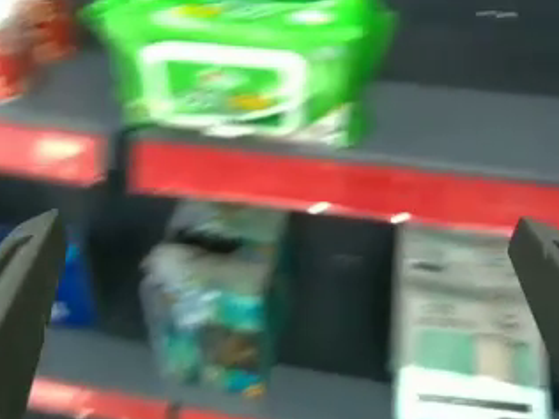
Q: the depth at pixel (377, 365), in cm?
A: 76.7cm
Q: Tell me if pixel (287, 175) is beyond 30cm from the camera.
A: yes
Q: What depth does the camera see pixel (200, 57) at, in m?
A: 0.416m
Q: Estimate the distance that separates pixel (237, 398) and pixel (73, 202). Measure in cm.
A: 40.2cm
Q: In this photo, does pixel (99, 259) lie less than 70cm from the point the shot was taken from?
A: no
